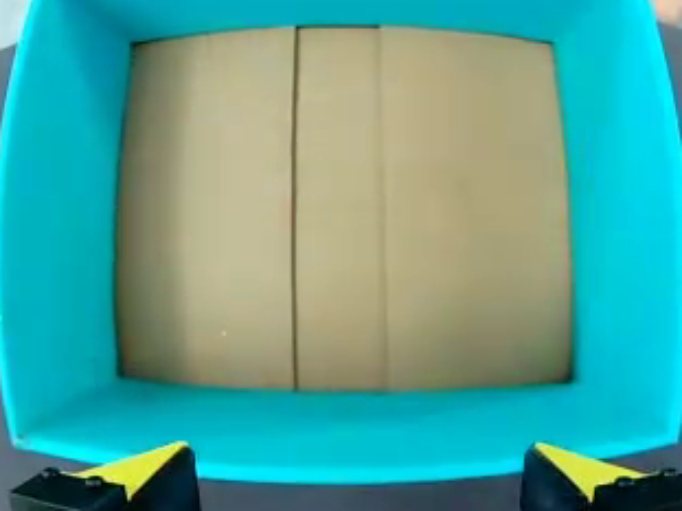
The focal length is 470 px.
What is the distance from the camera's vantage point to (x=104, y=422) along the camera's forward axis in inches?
9.51

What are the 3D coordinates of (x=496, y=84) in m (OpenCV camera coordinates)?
(0.120, -0.135, 0.332)

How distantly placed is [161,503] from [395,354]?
9.92 inches

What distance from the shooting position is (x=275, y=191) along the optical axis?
33.4 centimetres

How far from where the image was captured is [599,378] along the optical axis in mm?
278

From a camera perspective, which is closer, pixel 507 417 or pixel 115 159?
pixel 507 417

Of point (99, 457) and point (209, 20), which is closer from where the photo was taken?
point (99, 457)

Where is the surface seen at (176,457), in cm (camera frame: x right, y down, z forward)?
(-4.0, 4.7, 9.8)

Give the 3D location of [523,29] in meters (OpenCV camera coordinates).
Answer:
(0.143, -0.183, 0.320)

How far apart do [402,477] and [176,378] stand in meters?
0.208

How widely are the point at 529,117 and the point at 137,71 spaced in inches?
12.65

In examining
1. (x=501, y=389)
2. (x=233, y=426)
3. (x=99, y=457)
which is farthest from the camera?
(x=501, y=389)

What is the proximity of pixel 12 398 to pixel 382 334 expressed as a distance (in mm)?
248

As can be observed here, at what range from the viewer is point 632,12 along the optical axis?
206 mm

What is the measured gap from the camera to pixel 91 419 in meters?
0.242

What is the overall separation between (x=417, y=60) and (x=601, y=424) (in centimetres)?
28.6

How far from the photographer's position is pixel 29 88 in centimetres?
22.0

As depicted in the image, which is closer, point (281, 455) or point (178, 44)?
point (281, 455)

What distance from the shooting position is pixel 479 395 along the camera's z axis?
30.4 cm

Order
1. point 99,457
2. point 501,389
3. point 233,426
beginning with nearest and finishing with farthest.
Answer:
1. point 99,457
2. point 233,426
3. point 501,389

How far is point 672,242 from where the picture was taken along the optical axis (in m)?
0.198

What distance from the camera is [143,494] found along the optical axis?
0.080 meters

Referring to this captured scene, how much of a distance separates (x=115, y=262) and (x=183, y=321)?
0.245ft
